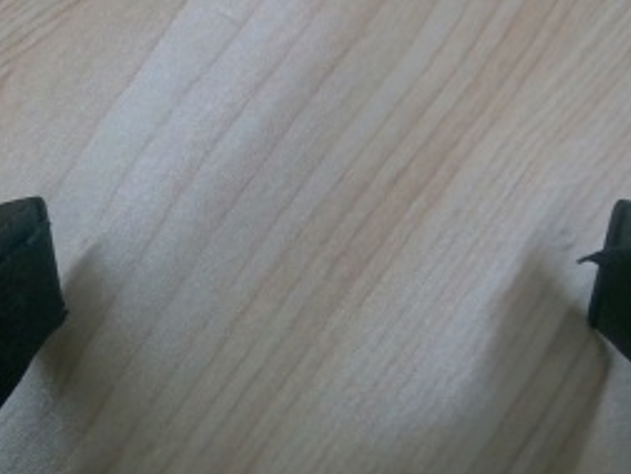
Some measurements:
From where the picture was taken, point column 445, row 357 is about 10 cm away.
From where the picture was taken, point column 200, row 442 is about 9 cm away.
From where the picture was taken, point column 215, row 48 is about 11 cm away.
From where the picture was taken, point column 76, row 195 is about 10 cm away.
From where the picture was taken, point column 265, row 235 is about 10 cm away.
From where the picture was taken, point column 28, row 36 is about 11 cm away.
